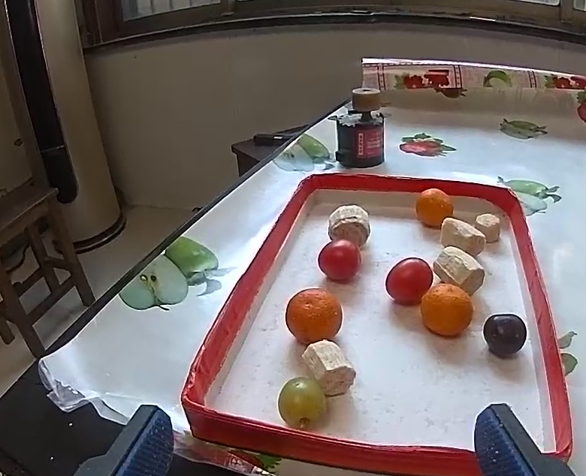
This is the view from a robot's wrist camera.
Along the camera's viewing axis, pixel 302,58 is 162.5 cm out.
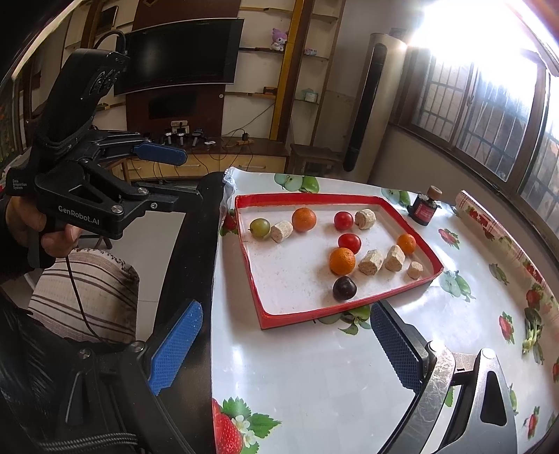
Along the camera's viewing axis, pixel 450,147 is 124.1 cm out.
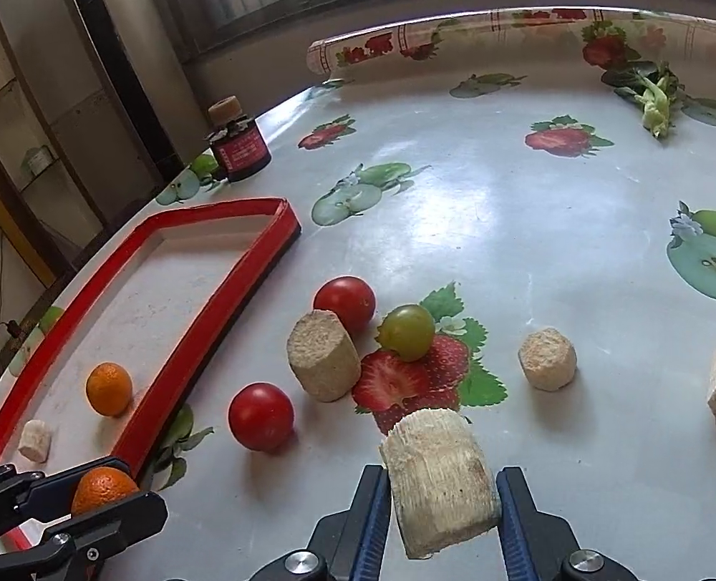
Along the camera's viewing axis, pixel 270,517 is 17.6 cm out.
